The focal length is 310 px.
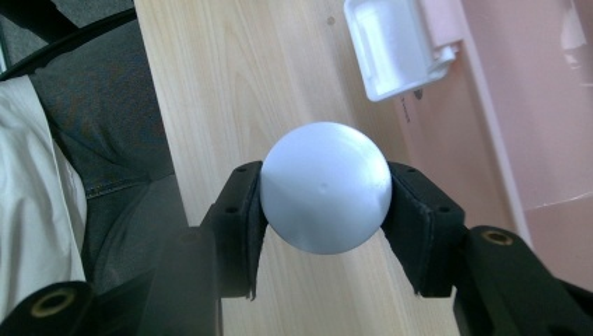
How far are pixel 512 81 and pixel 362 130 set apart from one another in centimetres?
10.8

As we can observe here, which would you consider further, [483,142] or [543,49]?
[543,49]

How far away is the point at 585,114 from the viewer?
0.20 metres

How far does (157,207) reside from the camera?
333mm

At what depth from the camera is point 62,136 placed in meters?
0.32

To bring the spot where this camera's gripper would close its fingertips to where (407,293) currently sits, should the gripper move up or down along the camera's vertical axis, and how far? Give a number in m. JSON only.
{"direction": "down", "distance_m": 0.084}

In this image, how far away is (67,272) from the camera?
0.945 ft

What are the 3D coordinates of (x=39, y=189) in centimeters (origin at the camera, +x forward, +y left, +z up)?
(28.5, 24.2, -2.1)

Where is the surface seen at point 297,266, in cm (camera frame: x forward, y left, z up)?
(23.0, -0.1, -7.5)

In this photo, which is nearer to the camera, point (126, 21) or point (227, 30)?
point (227, 30)

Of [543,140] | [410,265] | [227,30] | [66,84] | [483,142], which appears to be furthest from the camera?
[66,84]

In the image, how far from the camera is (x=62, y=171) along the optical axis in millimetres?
301

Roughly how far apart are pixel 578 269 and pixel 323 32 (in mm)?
241

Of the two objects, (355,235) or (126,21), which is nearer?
(355,235)

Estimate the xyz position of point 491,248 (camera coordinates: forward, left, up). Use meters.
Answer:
(0.063, -0.041, -0.017)

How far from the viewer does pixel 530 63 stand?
20.9cm

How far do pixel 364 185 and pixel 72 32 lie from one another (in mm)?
569

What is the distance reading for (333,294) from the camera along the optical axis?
226mm

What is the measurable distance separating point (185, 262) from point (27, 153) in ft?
1.09

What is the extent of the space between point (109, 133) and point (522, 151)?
0.38m

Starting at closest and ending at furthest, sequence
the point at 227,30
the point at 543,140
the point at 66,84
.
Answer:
the point at 543,140
the point at 227,30
the point at 66,84

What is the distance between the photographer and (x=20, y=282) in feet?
0.89

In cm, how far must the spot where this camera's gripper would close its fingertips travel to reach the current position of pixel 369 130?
12.6

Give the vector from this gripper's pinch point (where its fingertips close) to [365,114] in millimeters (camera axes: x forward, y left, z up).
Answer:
(113, -43, 46)

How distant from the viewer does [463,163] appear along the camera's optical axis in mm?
123

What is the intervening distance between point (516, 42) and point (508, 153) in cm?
7.8

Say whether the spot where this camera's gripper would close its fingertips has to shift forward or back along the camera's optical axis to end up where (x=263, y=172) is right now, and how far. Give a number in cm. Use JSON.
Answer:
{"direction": "back", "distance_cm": 2.5}
